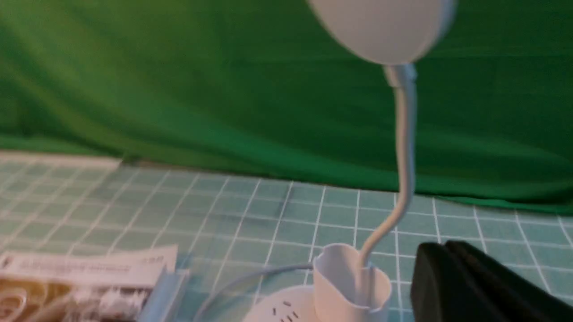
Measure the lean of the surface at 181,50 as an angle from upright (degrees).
1
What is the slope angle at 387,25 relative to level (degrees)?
66
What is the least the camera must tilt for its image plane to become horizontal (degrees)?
57
